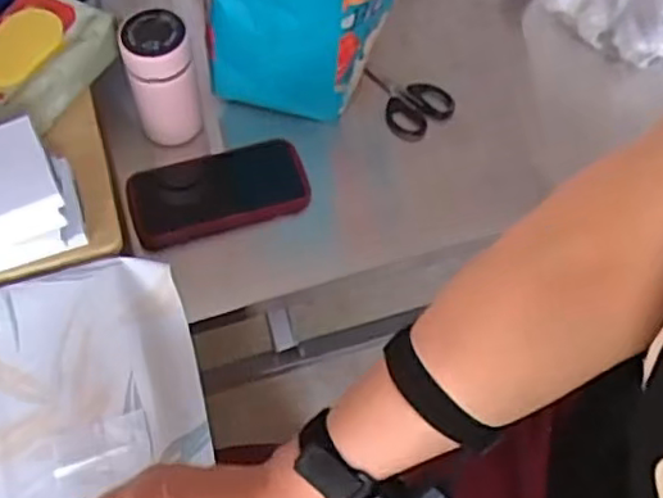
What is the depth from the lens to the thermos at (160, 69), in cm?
74.1
